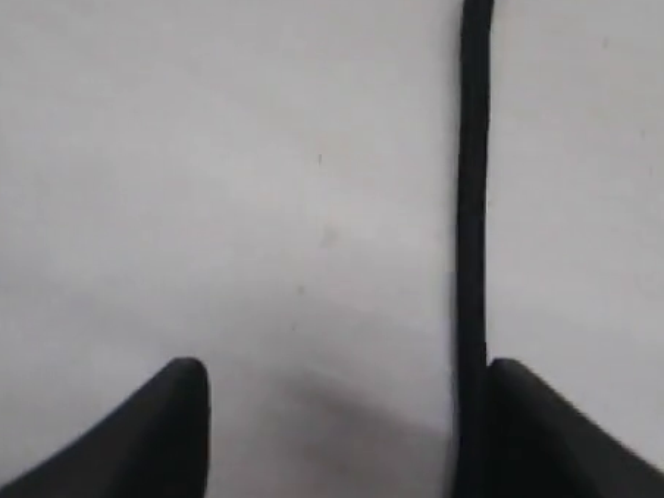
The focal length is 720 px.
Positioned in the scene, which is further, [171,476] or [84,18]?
[84,18]

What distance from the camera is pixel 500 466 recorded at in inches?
4.18

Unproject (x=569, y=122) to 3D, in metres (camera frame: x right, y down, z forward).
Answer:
(0.061, -0.033, 0.187)

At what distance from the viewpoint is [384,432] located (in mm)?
177

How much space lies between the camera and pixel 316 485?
0.175 m

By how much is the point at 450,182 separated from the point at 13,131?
11.1 cm

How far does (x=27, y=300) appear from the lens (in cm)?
17.8

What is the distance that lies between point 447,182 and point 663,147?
56mm

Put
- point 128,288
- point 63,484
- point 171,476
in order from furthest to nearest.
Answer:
point 128,288 → point 171,476 → point 63,484

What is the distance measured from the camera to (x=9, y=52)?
184 mm

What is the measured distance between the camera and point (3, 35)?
0.184 metres

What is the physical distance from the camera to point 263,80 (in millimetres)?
186

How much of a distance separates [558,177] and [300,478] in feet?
0.325

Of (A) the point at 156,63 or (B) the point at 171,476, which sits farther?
(A) the point at 156,63

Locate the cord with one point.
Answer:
(470,213)

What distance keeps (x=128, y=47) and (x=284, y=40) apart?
0.131 feet

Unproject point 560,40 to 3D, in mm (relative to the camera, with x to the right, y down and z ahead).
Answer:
(59, -54, 189)

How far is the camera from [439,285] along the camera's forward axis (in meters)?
0.182
